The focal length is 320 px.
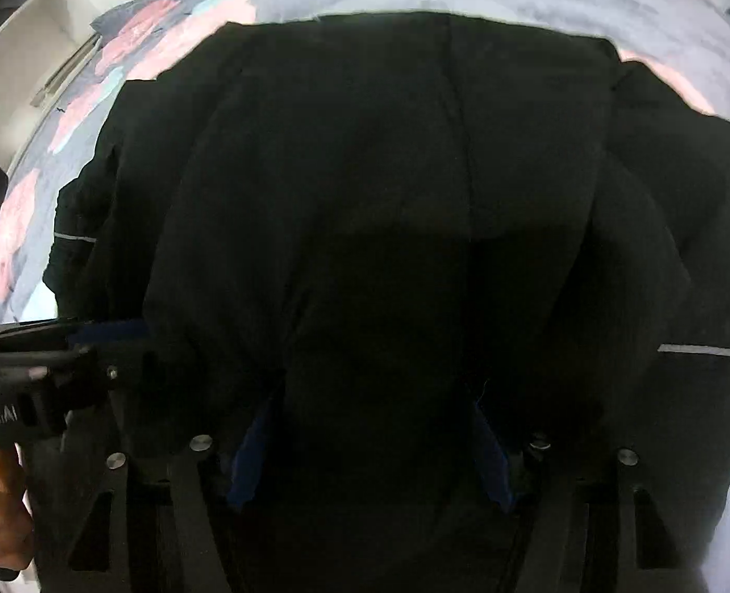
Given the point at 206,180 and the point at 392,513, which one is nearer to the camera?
the point at 392,513

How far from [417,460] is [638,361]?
0.314ft

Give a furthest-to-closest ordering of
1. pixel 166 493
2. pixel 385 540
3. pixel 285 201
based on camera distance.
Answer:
pixel 285 201 → pixel 385 540 → pixel 166 493

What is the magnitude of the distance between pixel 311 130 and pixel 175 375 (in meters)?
0.128

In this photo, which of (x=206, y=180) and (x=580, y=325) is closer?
(x=580, y=325)

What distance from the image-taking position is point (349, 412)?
11.2 cm

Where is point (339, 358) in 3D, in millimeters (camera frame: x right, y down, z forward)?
(-9, 22, 115)

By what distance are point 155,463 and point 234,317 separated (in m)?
0.073

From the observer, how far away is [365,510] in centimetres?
10.2

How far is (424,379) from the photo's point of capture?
0.369ft

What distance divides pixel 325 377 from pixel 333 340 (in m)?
0.014

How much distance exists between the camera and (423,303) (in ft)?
0.373

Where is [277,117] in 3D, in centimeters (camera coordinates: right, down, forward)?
(-4.1, -8.4, 13.1)

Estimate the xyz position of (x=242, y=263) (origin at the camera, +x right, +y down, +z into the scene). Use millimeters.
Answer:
(-52, -14, 131)

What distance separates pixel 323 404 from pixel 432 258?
0.218 ft

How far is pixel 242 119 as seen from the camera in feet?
0.444

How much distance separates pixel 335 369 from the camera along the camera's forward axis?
115mm

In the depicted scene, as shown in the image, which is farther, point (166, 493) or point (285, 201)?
point (285, 201)

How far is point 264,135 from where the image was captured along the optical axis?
131 mm

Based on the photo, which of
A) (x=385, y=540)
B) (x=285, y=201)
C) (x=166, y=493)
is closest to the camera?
(x=166, y=493)

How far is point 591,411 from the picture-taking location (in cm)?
9.5

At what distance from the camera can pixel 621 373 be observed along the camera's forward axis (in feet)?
0.303

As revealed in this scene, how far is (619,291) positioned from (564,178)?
5.0 centimetres
